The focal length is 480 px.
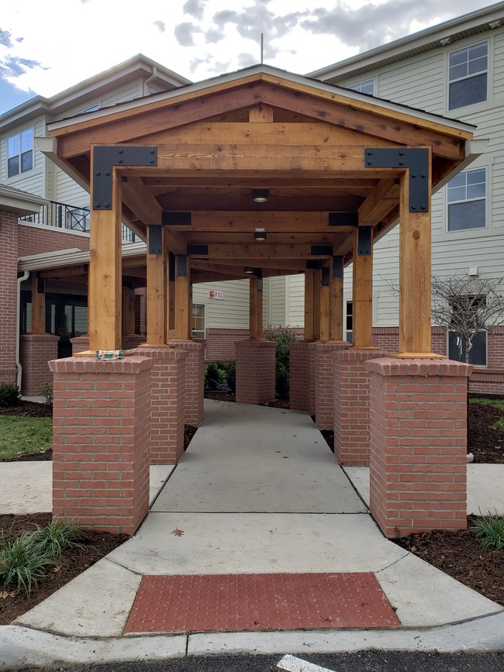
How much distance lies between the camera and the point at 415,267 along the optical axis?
13.9ft

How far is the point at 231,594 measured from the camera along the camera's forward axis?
3123mm

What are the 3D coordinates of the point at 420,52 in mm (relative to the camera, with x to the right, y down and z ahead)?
(4993, -8402, 14352)

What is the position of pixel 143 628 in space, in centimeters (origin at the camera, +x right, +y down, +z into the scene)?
(-62, 166, 275)

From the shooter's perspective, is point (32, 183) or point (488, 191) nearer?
point (488, 191)

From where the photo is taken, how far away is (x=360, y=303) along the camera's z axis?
649cm

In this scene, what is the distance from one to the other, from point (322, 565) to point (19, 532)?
96.3 inches

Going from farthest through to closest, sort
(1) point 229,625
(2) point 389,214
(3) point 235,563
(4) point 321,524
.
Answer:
(2) point 389,214
(4) point 321,524
(3) point 235,563
(1) point 229,625

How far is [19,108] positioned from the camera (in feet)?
60.6

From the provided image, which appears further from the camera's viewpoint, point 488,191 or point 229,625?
point 488,191

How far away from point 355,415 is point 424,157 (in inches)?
127

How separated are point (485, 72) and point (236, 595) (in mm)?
15040

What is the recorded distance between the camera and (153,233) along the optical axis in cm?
669

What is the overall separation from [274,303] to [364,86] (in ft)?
28.3

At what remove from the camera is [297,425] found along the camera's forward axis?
29.2ft

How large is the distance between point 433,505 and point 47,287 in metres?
13.4

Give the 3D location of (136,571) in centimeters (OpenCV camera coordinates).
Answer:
(-81, 166, 342)

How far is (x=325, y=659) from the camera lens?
2.55 m

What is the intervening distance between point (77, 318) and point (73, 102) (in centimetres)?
821

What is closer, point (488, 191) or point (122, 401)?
point (122, 401)

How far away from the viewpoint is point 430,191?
4.32m

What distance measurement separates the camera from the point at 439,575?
3359 mm

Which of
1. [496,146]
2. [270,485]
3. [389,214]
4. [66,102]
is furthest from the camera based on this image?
[66,102]
